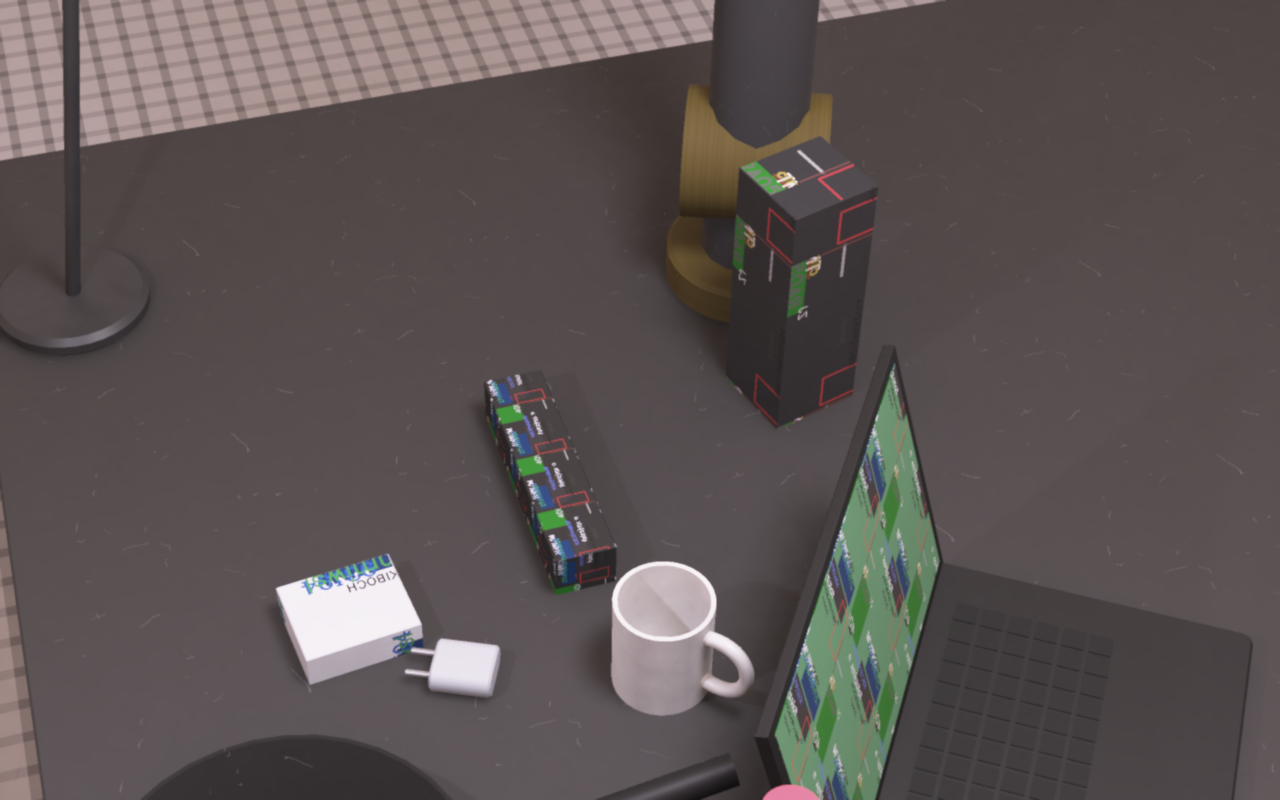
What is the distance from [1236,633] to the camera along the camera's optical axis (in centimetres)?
146.8

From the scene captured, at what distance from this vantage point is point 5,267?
1.740 meters

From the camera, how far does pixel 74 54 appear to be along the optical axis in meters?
1.512

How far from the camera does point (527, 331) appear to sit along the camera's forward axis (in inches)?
66.76

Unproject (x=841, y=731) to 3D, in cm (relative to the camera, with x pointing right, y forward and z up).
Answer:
(12.3, 128.2, -20.3)

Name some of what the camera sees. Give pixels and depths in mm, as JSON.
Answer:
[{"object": "mug", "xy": [669, 661], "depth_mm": 1382}]

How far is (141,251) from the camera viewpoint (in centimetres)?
175.8

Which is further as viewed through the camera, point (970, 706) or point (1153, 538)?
point (1153, 538)

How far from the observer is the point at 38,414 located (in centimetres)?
161.8

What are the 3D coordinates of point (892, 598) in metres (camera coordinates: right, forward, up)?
(0.167, 1.385, -0.131)

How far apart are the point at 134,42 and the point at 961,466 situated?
2237 millimetres

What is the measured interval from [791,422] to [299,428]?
379 millimetres

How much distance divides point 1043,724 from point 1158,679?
0.305ft

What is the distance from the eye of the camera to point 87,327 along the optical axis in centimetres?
166.3

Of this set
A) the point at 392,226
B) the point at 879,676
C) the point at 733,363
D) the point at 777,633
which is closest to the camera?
the point at 879,676

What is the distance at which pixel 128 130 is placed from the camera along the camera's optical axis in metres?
3.281

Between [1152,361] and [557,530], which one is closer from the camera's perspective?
[557,530]

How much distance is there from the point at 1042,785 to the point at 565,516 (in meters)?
0.381
